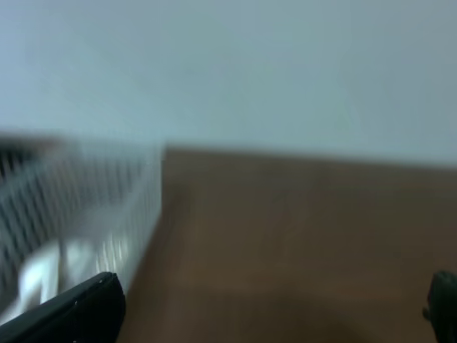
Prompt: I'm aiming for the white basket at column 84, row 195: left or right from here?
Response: For the white basket at column 84, row 195, it's left.

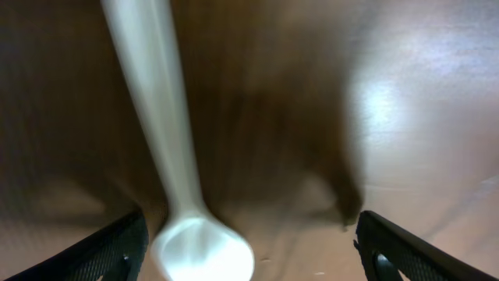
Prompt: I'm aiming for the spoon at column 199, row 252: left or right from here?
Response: For the spoon at column 199, row 252, it's left.

